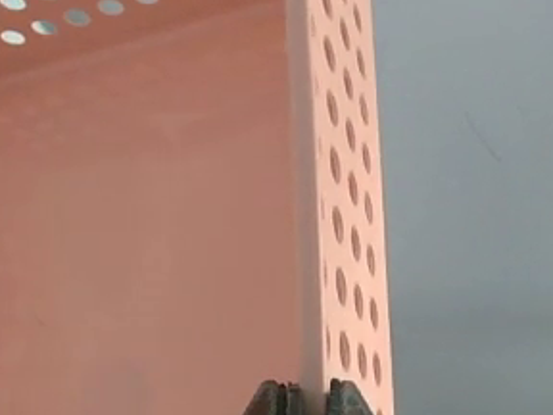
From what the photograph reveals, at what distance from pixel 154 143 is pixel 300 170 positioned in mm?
126

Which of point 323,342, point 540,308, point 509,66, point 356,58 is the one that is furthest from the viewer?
point 540,308

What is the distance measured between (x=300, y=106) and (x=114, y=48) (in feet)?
0.481

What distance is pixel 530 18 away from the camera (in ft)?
2.004

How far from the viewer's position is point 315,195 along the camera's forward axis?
0.152 m

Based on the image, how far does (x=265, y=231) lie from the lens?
0.800 feet

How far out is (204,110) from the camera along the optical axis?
10.50 inches

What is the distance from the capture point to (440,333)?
2.590ft

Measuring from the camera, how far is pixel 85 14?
276 mm

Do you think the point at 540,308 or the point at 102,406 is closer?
the point at 102,406

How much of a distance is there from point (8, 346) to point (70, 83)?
100mm

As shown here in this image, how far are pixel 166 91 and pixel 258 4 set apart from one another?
0.044 meters

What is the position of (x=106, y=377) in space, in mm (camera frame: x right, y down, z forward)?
(-57, 57, 252)

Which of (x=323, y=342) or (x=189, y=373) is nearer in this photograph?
(x=323, y=342)

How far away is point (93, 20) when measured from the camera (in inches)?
10.91

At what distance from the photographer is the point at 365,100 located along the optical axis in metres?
0.211

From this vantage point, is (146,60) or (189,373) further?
(146,60)

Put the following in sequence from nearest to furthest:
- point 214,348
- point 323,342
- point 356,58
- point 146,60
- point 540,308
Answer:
point 323,342
point 356,58
point 214,348
point 146,60
point 540,308

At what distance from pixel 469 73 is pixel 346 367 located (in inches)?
21.21

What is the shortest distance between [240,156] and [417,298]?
1.814 feet

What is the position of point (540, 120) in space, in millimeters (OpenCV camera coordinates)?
(228, -75, 651)

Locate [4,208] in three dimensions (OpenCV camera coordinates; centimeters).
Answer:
(-10.1, 0.1, 28.9)

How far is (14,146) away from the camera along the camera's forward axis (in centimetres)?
29.5
